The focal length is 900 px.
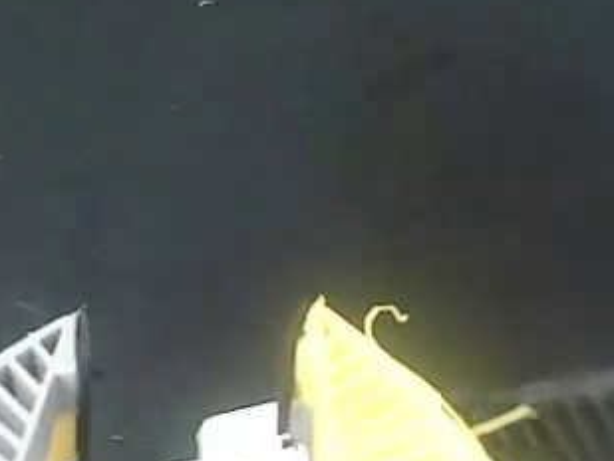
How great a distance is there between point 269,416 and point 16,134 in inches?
3.63

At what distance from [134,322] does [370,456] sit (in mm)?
123

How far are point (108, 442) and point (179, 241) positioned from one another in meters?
0.049

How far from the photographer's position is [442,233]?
0.743 feet

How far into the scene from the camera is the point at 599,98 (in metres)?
0.249

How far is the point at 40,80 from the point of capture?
0.221 m

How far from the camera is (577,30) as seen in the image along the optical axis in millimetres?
256

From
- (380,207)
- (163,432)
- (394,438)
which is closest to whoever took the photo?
(394,438)

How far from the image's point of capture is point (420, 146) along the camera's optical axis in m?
0.234

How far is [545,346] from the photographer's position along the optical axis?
22.0 centimetres

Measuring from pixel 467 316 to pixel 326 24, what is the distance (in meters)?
0.085

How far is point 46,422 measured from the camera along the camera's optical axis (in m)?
0.104

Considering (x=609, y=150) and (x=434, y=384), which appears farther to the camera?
(x=609, y=150)

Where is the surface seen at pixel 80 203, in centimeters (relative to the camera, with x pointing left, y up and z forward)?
(5.4, 0.6, 21.1)

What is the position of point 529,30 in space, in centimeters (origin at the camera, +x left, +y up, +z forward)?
(-5.9, 5.4, 25.3)

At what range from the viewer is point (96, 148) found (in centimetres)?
21.7

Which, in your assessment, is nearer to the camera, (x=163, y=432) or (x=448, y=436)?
(x=448, y=436)

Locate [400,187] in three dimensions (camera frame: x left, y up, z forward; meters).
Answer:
(-0.023, 0.011, 0.229)

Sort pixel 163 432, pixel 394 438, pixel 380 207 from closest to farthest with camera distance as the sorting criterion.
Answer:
1. pixel 394 438
2. pixel 163 432
3. pixel 380 207

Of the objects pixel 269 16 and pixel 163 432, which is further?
pixel 269 16

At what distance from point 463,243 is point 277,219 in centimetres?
4.5

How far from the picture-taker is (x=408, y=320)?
216 millimetres

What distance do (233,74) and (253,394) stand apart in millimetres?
82
